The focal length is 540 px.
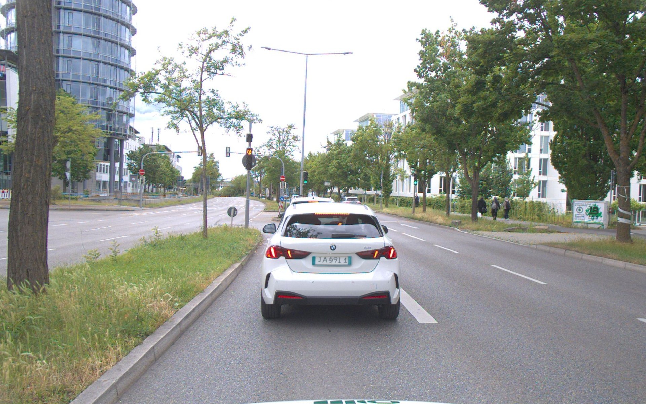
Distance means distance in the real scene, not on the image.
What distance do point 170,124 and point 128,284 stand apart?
10003mm

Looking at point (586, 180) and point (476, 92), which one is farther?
point (586, 180)

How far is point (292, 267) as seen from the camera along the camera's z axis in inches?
255

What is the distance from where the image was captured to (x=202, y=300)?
7.49 m

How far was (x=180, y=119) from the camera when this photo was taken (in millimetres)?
15179

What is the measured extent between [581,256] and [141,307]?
12879mm

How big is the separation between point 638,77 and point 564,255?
5.80 metres

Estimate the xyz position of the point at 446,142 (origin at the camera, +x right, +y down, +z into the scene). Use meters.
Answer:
(7.00, -3.15, 32.14)

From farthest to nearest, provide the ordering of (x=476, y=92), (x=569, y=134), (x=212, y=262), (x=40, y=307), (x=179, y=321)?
(x=569, y=134) > (x=476, y=92) > (x=212, y=262) > (x=179, y=321) > (x=40, y=307)

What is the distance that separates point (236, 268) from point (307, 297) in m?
4.83

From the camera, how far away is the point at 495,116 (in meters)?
21.1

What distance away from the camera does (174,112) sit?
16.5m

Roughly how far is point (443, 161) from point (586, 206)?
32.8 ft

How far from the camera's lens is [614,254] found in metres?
14.1

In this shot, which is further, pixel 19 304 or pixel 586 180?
pixel 586 180

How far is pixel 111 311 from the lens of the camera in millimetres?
6093

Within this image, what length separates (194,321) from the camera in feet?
21.7

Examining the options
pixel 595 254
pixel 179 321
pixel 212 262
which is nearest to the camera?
pixel 179 321

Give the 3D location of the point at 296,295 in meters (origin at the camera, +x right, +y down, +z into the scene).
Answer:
(-0.37, 1.10, 6.49)

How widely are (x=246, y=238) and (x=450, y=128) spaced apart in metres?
18.5

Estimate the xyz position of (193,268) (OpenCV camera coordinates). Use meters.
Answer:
(-2.51, 1.24, 10.15)

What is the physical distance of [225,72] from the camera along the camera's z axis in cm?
1617

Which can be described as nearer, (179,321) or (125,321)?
(125,321)
